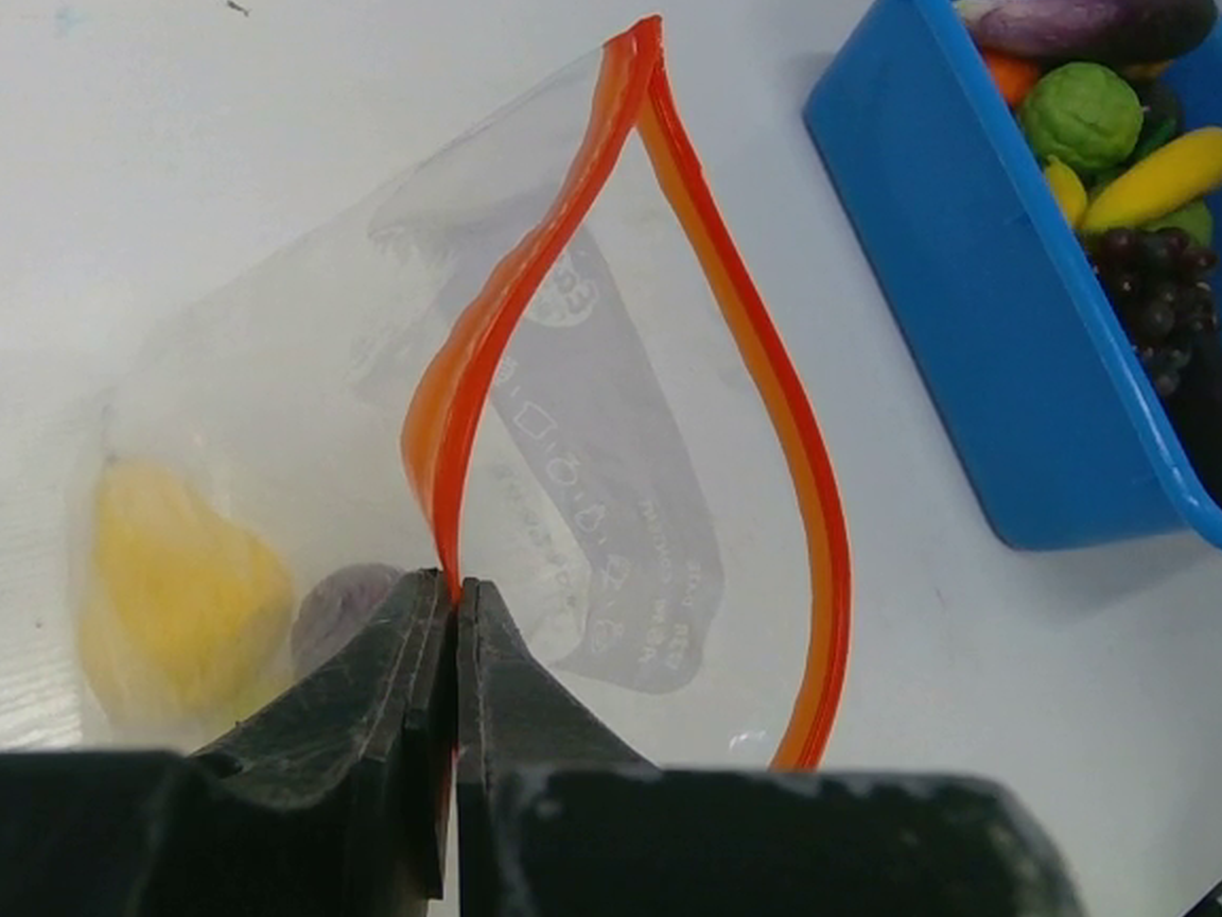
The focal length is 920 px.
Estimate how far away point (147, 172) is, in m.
0.418
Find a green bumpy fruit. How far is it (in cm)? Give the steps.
Location: (1083, 107)
Edge pixels: (1057, 68), (1106, 167)
Span in the image = sqrt((1106 - 1057)^2 + (167 - 68)^2) = 110 px
Actual span: about 6.8 cm
Depth = focal length * actual span / span in the image = 920 * 6.8 / 110 = 56.9 cm
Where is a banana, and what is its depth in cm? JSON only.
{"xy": [1201, 160], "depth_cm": 54.1}
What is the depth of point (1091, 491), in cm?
47.9
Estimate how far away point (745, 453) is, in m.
0.493
